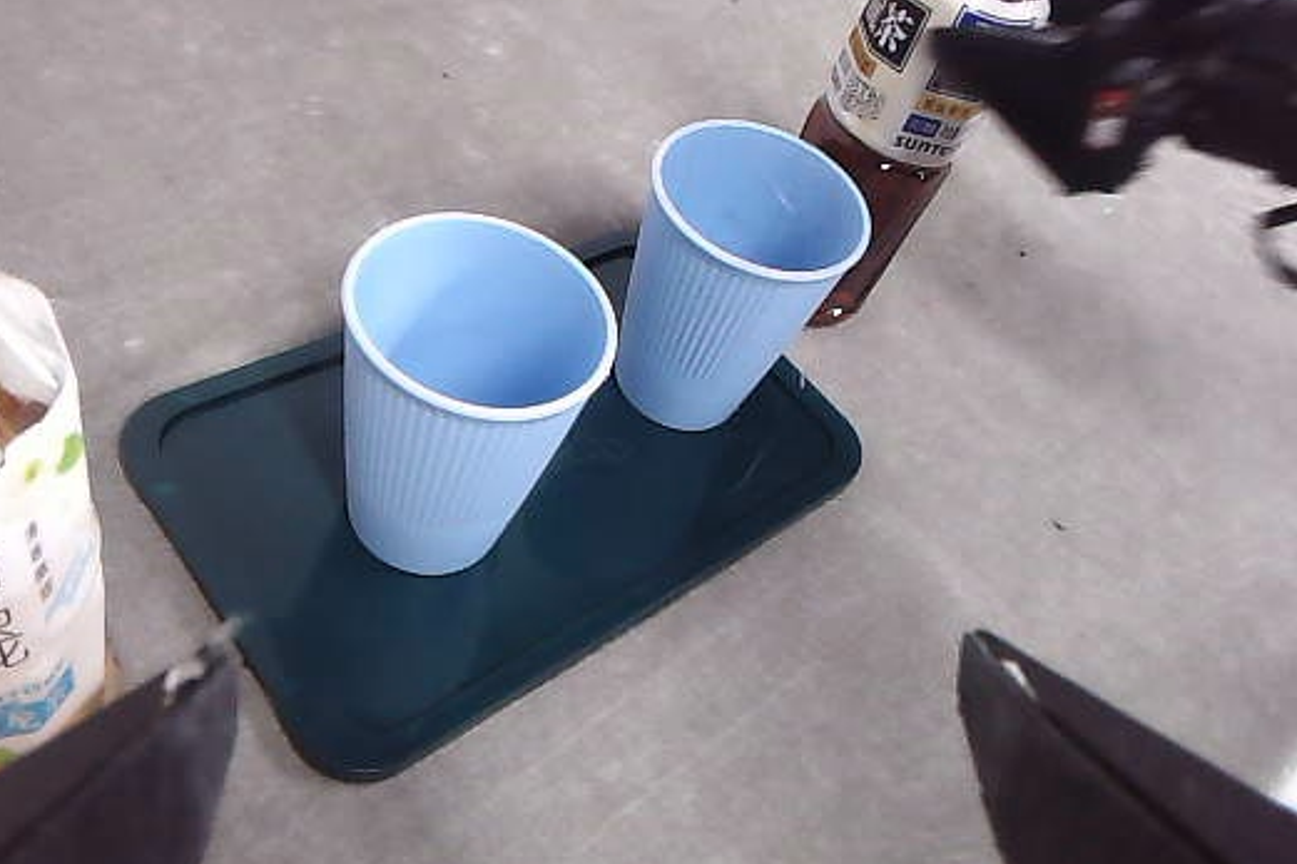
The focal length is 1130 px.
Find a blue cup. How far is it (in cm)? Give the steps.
Pixel: (758, 222)
Endpoints: (618, 377), (806, 145)
Size in pixels = sqrt((806 - 618)**2 + (377 - 145)**2) = 299 px
Actual size ~ 11.9 cm
Distance from the camera = focal length * actual size / size in pixels = 1130 * 11.9 / 299 = 45.0 cm
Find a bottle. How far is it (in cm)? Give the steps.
Pixel: (889, 118)
Endpoints: (848, 41), (970, 118)
Size in pixels = sqrt((970 - 848)**2 + (118 - 41)**2) = 144 px
Actual size ~ 5.8 cm
Distance from the camera = focal length * actual size / size in pixels = 1130 * 5.8 / 144 = 45.5 cm
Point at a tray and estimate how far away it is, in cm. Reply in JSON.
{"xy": [374, 661], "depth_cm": 37.6}
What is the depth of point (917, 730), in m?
0.421
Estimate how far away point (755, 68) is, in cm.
67.8
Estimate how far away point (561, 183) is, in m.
0.564
